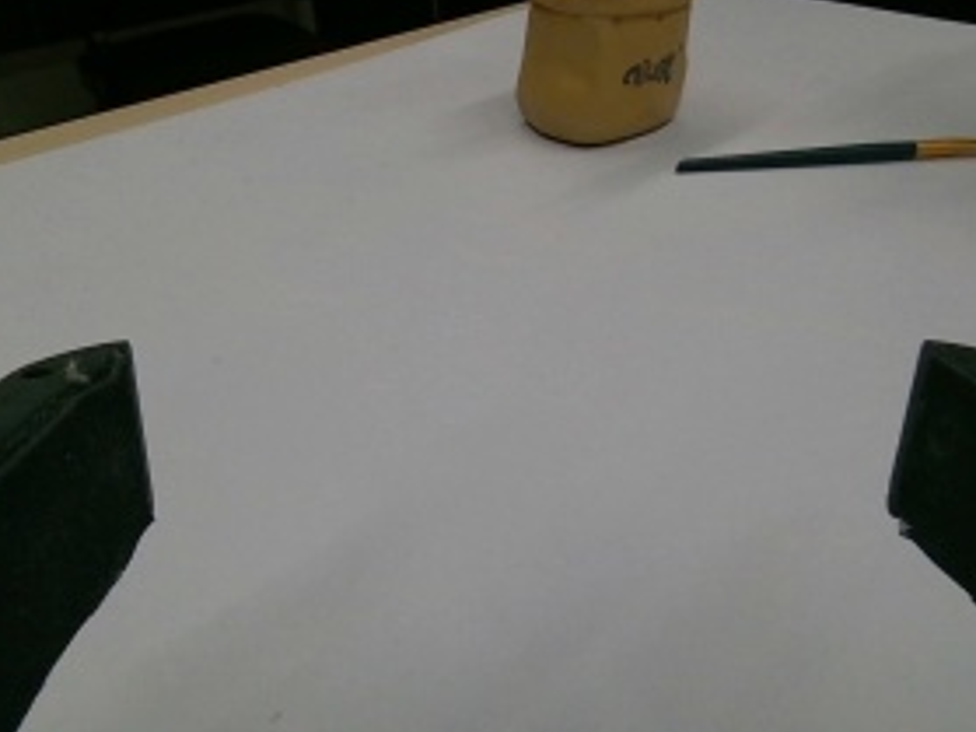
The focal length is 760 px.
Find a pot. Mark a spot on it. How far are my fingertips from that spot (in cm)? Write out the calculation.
Where the fingertips would meet: pixel (533, 418), depth ≈ 11.4 cm
Pot: pixel (603, 43), depth ≈ 34.0 cm
Ahead = object depth - fingertip depth = 34.0 - 11.4 = 22.6 cm
Right of the fingertips ≈ 5.1 cm
Down from the fingertips ≈ -15.3 cm
Total distance = √(ahead² + right² + down²) = √(22.6² + 5.1² + (-15.3)²) = 27.8 cm
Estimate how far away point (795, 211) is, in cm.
31.3
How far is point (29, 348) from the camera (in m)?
0.256
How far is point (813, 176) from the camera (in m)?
0.340
